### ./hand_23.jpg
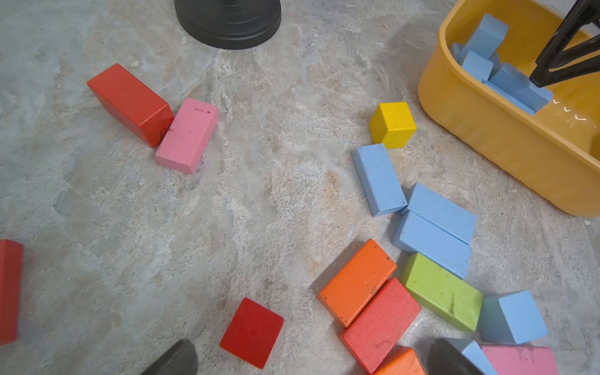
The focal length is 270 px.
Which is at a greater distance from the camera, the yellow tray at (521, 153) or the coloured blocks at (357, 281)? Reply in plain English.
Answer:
Of the yellow tray at (521, 153) and the coloured blocks at (357, 281), the one sitting further away is the yellow tray.
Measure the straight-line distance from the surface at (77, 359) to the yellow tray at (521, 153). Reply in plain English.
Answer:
The real-world distance between the surface at (77, 359) and the yellow tray at (521, 153) is approximately 36.1 cm.
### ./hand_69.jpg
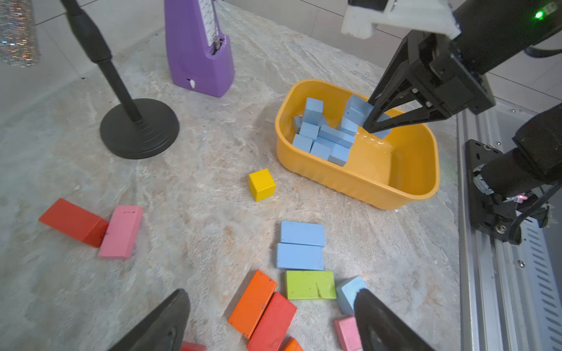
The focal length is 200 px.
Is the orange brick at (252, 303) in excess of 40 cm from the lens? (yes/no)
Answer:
no
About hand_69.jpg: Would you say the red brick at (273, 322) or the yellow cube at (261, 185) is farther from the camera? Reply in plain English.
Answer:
Ranking the red brick at (273, 322) and the yellow cube at (261, 185) by depth, the farther comes out as the yellow cube.
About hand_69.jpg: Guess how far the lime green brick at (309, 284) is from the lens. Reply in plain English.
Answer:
From the lens, the lime green brick at (309, 284) is about 23.0 cm away.
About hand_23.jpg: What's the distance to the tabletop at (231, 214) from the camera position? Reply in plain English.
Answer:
The tabletop at (231, 214) appears at a camera distance of 21.4 cm.
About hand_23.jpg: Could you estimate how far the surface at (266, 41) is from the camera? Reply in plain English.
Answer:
The z-distance from the camera to the surface at (266, 41) is 29.0 cm.
